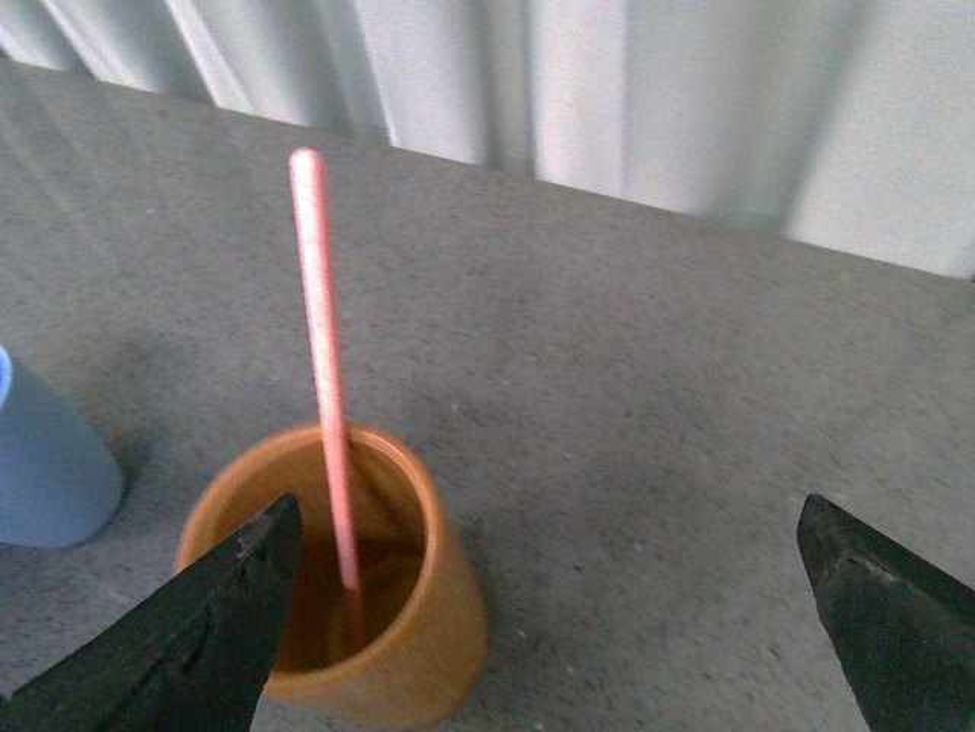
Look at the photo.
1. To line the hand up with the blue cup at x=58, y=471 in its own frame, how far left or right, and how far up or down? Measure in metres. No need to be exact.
0.21 m to the left; 0.11 m down.
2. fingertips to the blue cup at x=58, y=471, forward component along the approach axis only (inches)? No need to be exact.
6 in.
